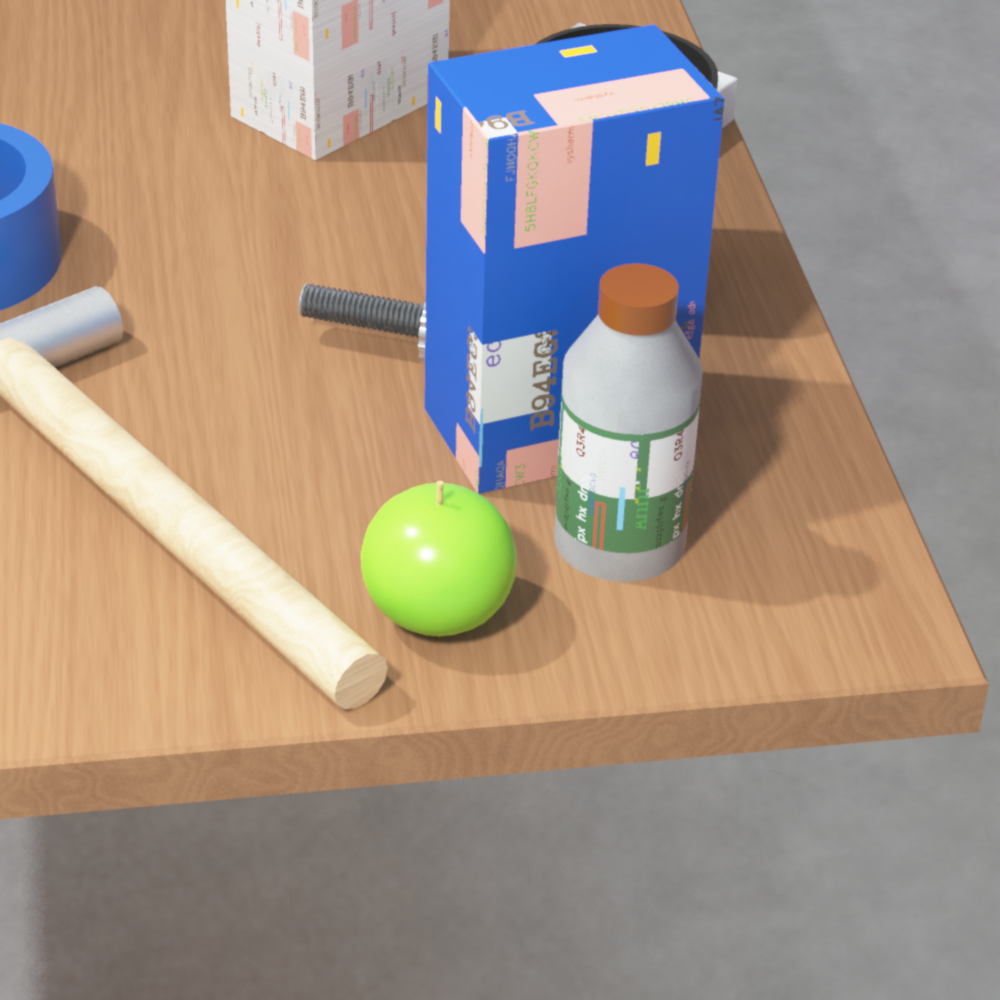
From the camera's point of view, is point 103,53 or the bottle at 628,432 farther away? point 103,53
Determine whether point 258,775 or point 287,862 is closer to the camera. point 258,775
Compared to point 13,403, how much farther from the lens is point 87,962, in centimetres? Leave out the unit. 62.6
Please identify which of point 421,270 and the box at 551,222 is nearest the camera. box at 551,222
Could you estimate how far point 123,147 is from the camera, in centimetres? Leave out the unit. 124.3
Distance, the box at 551,222 to the bottle at 628,432, in centimetres? Leave out the unit. 8.9
Judging from the image, how far is point 421,270 from point 287,862, in centimetres? Leave out the unit. 70.7
